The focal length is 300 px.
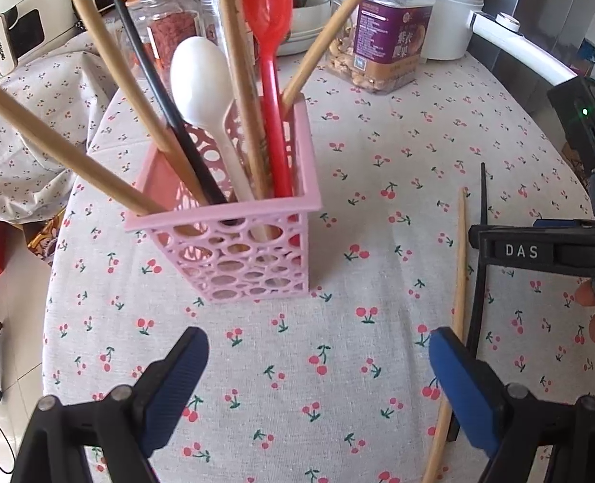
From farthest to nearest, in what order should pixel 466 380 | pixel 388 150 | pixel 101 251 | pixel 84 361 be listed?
pixel 388 150 → pixel 101 251 → pixel 84 361 → pixel 466 380

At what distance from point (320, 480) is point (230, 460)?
2.13 inches

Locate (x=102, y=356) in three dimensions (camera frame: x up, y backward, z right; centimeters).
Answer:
(-8.0, -16.6, -14.2)

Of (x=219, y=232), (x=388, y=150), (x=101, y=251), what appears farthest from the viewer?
(x=388, y=150)

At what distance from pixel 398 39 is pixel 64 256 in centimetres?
38.1

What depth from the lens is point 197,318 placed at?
0.598 ft

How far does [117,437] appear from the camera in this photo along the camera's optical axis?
50 mm

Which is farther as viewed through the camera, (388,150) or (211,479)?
(388,150)

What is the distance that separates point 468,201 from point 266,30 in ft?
0.681

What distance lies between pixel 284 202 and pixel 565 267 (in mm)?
128

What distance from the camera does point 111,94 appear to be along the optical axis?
0.406m

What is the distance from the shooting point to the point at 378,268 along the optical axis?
0.196 metres

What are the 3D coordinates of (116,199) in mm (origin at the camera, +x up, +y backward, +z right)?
(15, -89, -64)

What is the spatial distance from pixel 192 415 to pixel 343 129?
0.878ft

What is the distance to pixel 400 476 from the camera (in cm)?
12.5

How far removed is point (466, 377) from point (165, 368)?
0.094 m

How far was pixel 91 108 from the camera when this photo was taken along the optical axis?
39.0 cm

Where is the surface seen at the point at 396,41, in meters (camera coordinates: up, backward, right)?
(0.204, -0.235, 0.096)

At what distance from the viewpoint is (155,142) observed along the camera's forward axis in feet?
0.387

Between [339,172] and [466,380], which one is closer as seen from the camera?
[466,380]

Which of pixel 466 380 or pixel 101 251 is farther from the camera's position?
pixel 101 251

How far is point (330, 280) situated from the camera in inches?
7.60

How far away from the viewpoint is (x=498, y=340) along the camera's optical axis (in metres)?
0.163
